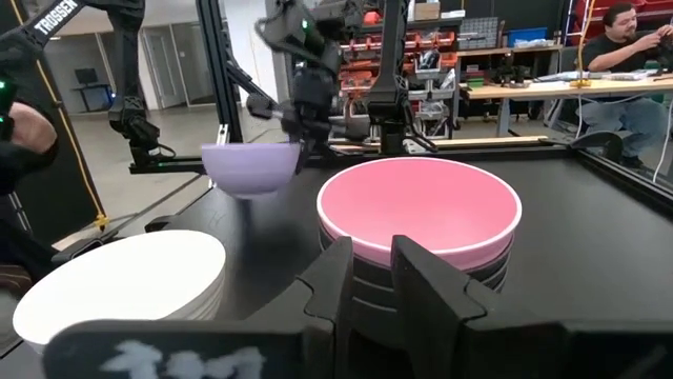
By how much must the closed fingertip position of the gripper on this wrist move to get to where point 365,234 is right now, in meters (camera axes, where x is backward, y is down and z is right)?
(-0.206, 0.020, 0.016)

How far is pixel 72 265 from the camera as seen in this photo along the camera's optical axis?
29.3 centimetres

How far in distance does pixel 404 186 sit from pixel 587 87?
8.178ft

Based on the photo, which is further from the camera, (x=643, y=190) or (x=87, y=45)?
(x=87, y=45)

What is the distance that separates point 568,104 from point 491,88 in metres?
0.652

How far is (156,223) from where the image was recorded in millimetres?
539

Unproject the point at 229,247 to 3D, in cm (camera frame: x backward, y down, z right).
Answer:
(-45.4, 7.4, -14.3)

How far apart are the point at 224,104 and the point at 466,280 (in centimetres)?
73.6

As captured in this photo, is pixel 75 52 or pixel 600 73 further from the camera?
pixel 75 52

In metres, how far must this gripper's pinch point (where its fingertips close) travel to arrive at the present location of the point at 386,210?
0.224

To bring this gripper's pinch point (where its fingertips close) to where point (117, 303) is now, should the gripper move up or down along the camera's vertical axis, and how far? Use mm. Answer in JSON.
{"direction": "down", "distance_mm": 79}

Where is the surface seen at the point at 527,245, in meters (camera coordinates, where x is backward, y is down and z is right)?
(-0.398, 0.062, 0.224)

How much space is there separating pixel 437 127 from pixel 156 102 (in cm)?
419.0

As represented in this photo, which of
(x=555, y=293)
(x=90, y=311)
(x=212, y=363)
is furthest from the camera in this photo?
(x=555, y=293)

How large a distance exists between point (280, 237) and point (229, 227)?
9.0 centimetres

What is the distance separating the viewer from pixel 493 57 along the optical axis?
3455 millimetres

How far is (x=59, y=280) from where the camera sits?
0.278m

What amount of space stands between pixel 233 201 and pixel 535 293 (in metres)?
0.470

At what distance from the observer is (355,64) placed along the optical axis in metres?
2.375

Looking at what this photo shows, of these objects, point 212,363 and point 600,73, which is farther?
point 600,73

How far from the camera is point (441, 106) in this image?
94.15 inches

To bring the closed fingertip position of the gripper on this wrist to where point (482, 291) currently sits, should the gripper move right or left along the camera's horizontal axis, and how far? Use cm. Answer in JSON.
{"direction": "right", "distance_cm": 1.9}

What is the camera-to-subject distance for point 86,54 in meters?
4.384

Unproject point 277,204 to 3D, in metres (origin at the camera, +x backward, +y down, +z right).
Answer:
(-0.573, 0.020, -0.101)

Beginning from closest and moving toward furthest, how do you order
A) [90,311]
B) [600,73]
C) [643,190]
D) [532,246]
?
[90,311] < [532,246] < [643,190] < [600,73]

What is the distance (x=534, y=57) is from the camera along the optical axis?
3.461m

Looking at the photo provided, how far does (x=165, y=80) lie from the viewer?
15.706ft
